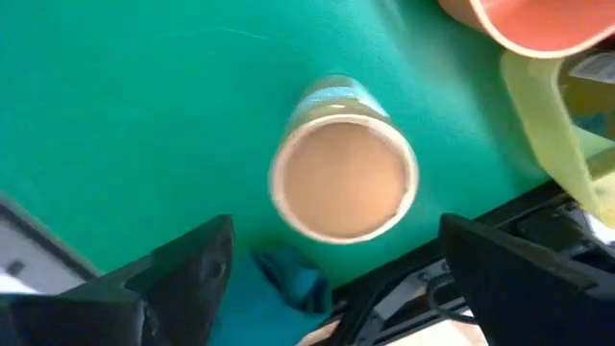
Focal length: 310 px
Input: Sideways adjustment for the shallow orange plastic bin located at (x=543, y=28) (millimeters)?
Output: right: 100 mm
Input: how far do the fingers have to go forward to get to the shallow orange plastic bin located at (x=543, y=28)
In millimeters, please.
Output: 68 mm
Input: Report the shallow orange plastic bin located at (x=543, y=28)'s offset above or below the gripper's aim line in the gripper's own frame. In millimeters, please.
Output: up: 69 mm
